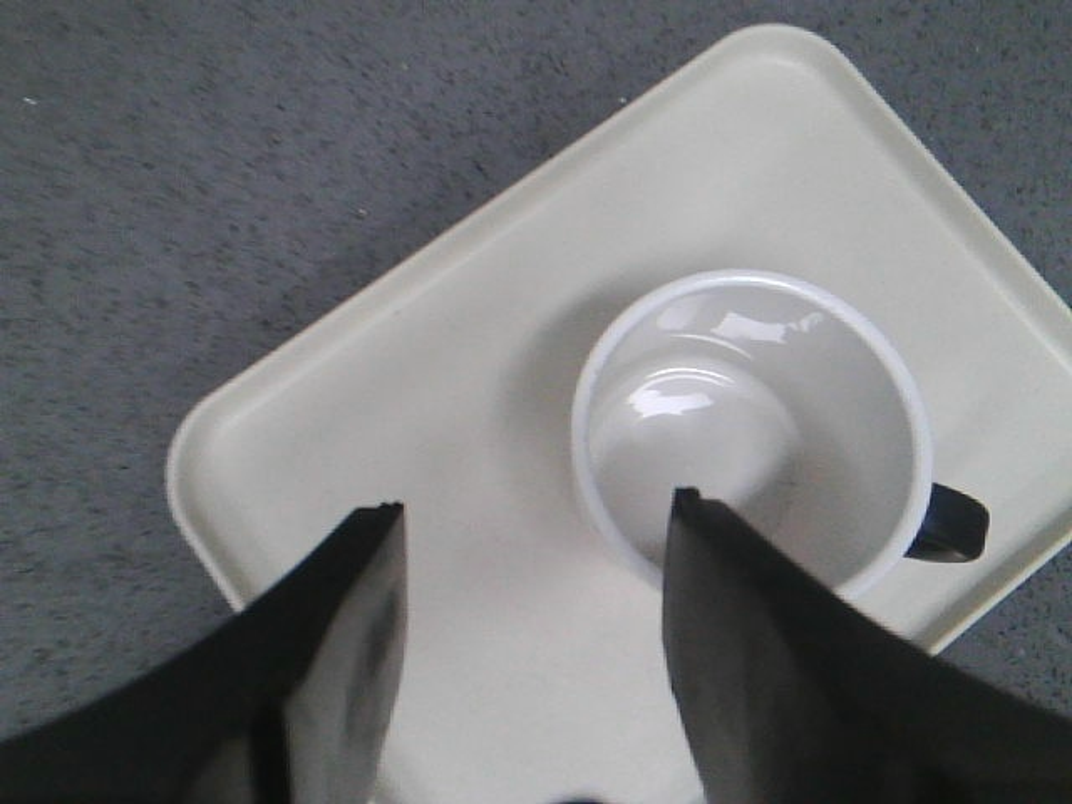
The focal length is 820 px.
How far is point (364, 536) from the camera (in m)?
0.105
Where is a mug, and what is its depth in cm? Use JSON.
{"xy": [742, 386], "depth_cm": 31.0}
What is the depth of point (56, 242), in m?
0.320
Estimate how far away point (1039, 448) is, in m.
0.306
